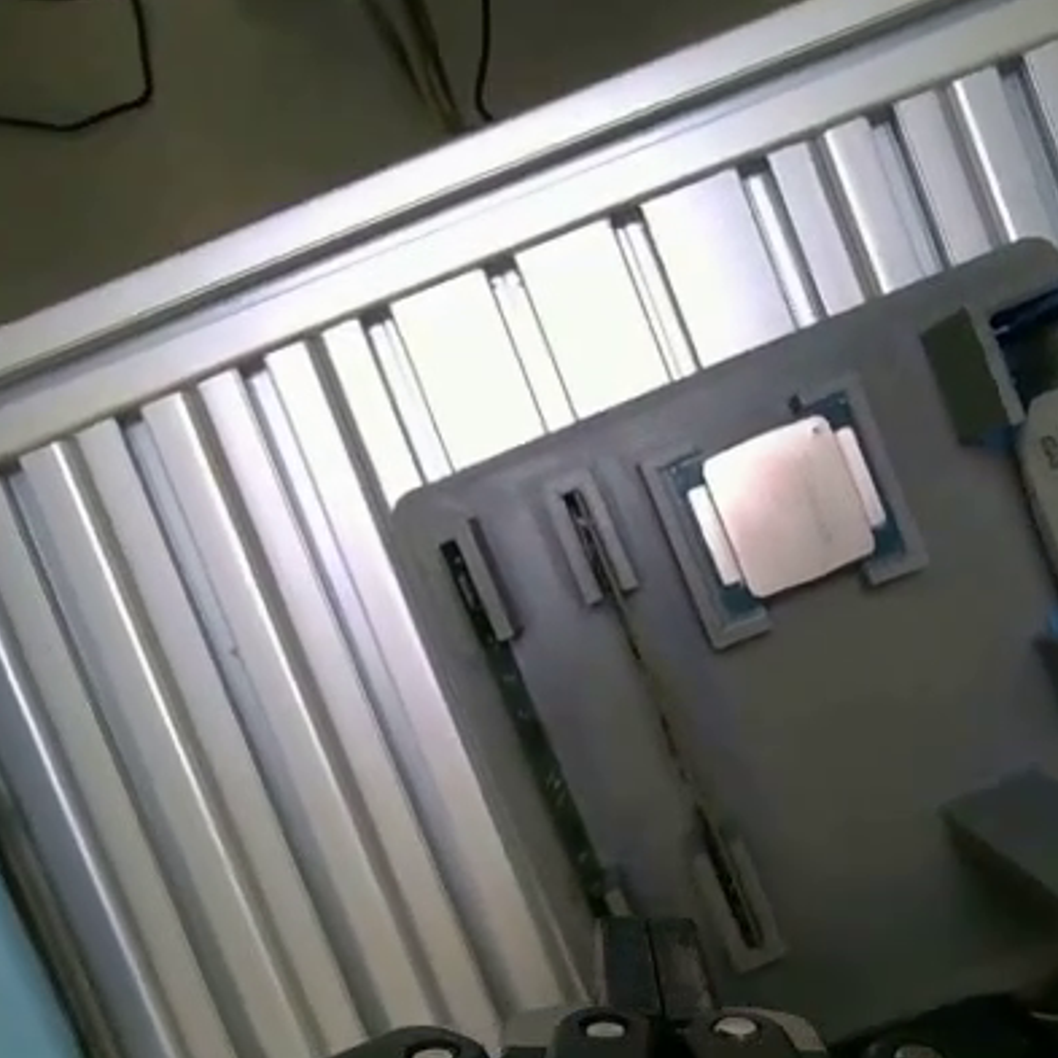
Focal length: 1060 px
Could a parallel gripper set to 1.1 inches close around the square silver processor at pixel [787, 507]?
No

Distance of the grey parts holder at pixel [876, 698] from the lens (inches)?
Roughly 12.1 inches

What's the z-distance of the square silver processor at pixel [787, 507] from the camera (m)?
Roughly 0.293 metres

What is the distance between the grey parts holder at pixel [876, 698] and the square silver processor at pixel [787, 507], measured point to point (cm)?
Roughly 6.3 centimetres

